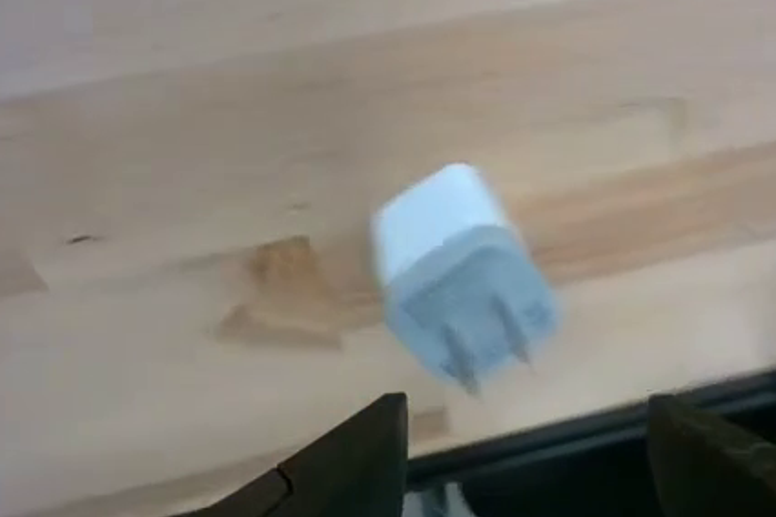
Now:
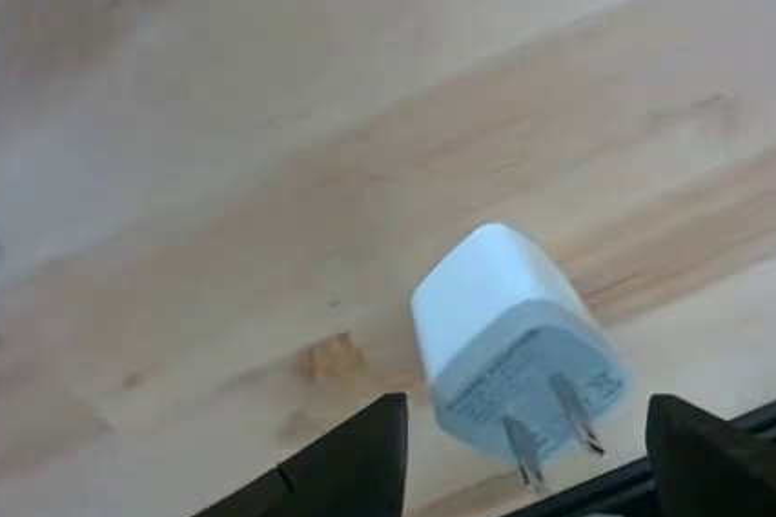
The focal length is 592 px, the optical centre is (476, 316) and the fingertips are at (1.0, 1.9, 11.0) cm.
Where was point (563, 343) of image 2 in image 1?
[508, 267]
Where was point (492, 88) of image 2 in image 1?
[486, 39]
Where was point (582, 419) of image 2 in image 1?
[511, 342]
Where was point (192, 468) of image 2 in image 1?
[118, 345]
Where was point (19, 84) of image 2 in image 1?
out of view
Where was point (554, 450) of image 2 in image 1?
[489, 366]
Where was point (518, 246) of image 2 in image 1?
[481, 183]
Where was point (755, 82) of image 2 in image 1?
[708, 88]
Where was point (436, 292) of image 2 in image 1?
[401, 210]
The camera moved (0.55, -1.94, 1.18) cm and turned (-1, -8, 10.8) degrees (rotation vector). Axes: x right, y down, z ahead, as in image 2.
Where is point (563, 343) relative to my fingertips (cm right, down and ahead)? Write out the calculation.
Same point in image 1: (508, 267)
Lens distortion: small
With the camera's turn undone = (508, 267) rotated by (1, 8, -10.8) degrees = (581, 243)
Disparity in y = 243 - 343 = -100 px
Pixels from centre = 243 - 316 = -73 px
Depth = (focal length * move down - pixels from centre * move ahead) / disparity = (592 * (-1.94) - (-73) * 1.18) / (-100) = (-1148.48 - (-86.14)) / (-100) = -1062.34 / (-100) = 10.6 cm
Right of the camera = (x - centre x) * depth / focal length = (563 - 476) * 10.6 / 592 = 1.6 cm
Down from the camera = (y - centre y) * depth / focal length = (343 - 316) * 10.6 / 592 = 0.5 cm
From the fingertips = (right, down, depth) - fingertips = (1.6, 0.5, 10.6) - (1.0, 1.9, 11.0) = (0.6, -1.4, -0.4) cm
If I closed now, would that point be between the fingertips? maybe
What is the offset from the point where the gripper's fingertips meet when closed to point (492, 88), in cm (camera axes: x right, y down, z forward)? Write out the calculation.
Same point in image 1: (486, 39)
Lens distortion: small
With the camera's turn undone = (486, 39) rotated by (1, 8, -10.8) degrees = (515, 20)
Disparity in y = 20 - 88 = -68 px
Pixels from centre = 20 - 316 = -296 px
Depth = (focal length * move down - pixels from centre * move ahead) / disparity = (592 * (-1.94) - (-296) * 1.18) / (-68) = (-1148.48 - (-349.28)) / (-68) = -799.2 / (-68) = 11.8 cm
Right of the camera = (x - centre x) * depth / focal length = (492 - 476) * 11.8 / 592 = 0.3 cm
Down from the camera = (y - centre y) * depth / focal length = (88 - 316) * 11.8 / 592 = -4.5 cm
From the fingertips = (right, down, depth) - fingertips = (0.3, -4.5, 11.8) - (1.0, 1.9, 11.0) = (-0.7, -6.4, 0.8) cm
If I closed now, would that point be between the fingertips? no
